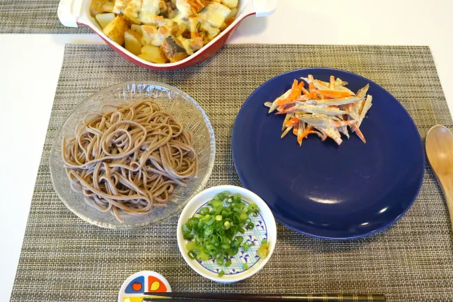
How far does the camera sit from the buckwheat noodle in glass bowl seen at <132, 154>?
47.3 centimeters

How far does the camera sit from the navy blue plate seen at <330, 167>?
49.9 centimeters

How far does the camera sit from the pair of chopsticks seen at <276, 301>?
44.5 centimeters

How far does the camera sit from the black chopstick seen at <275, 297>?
44.6 centimeters

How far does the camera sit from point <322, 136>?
51.3 centimeters

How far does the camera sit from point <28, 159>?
53.9 centimeters

